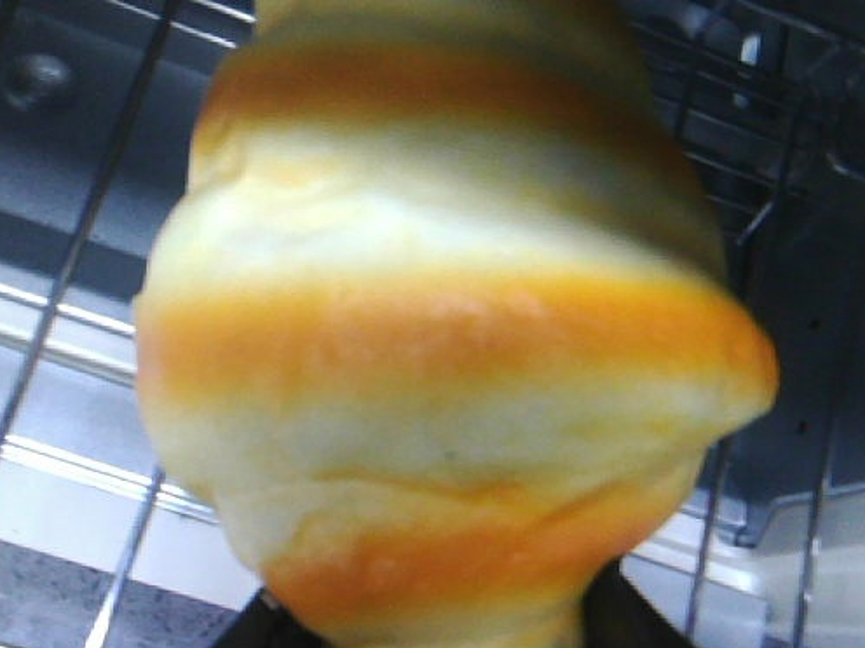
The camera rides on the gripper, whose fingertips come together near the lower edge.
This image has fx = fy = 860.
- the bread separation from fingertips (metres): 0.050
